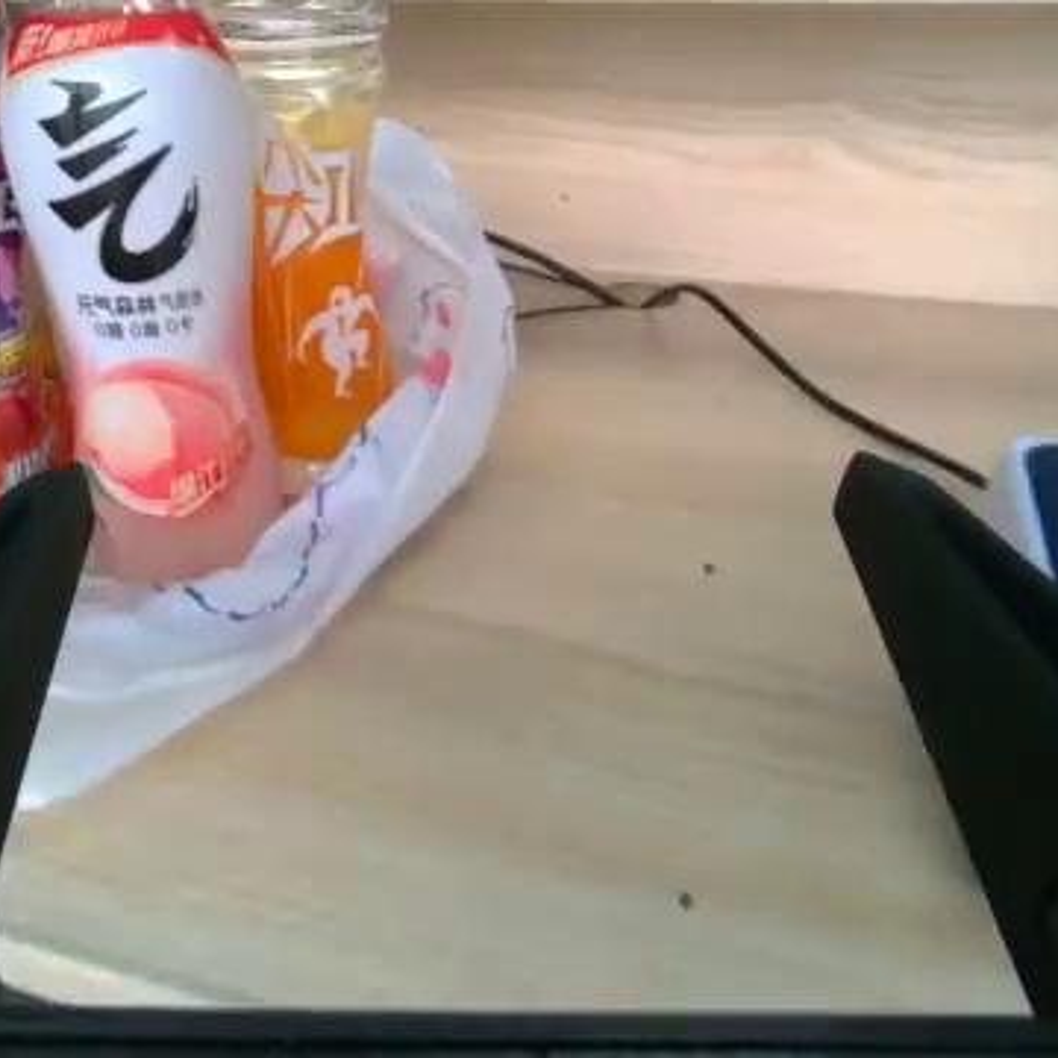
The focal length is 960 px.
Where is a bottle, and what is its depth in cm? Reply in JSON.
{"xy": [127, 113], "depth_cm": 23.9}
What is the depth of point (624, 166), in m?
0.580
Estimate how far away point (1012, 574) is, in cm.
9.7
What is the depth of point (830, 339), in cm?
51.8
